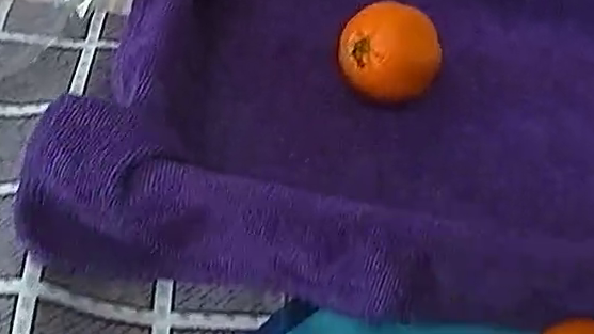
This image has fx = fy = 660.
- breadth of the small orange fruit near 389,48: 4.1 centimetres.
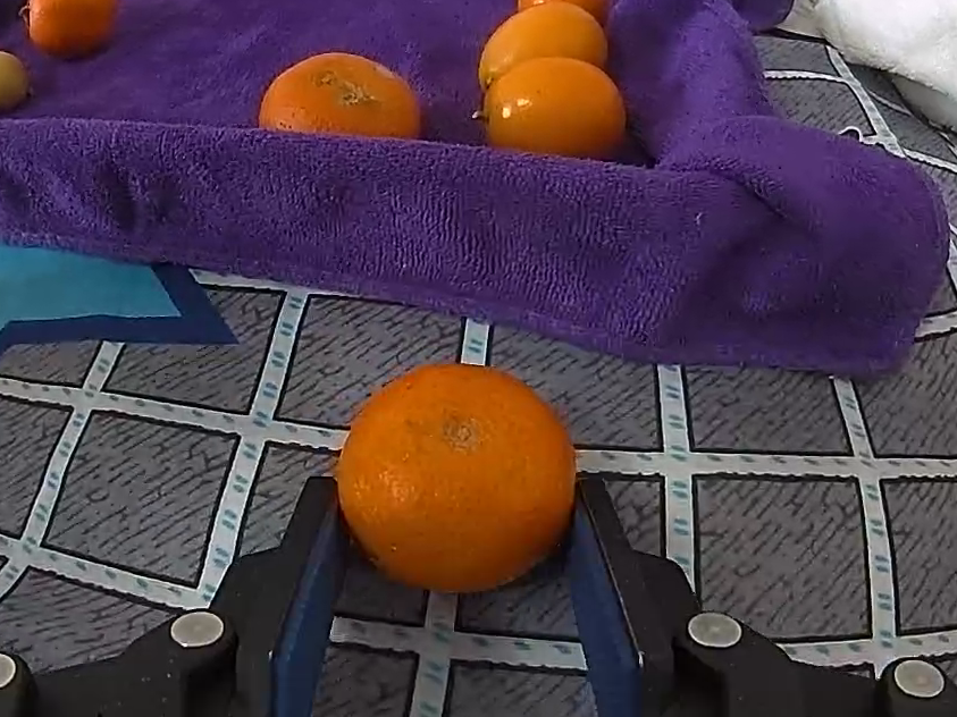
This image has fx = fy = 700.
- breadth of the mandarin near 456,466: 3.8 centimetres.
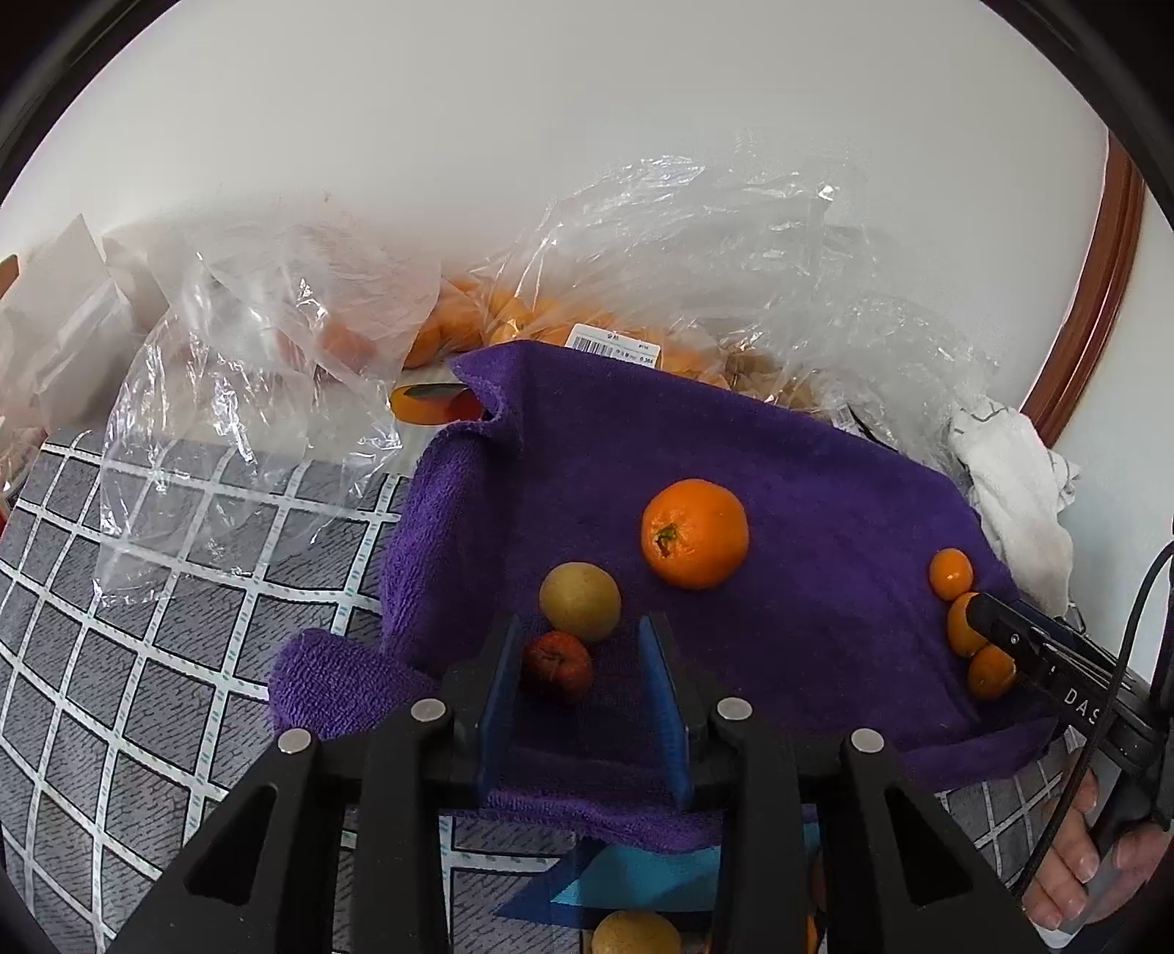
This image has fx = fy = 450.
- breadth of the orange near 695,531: 4.1 centimetres.
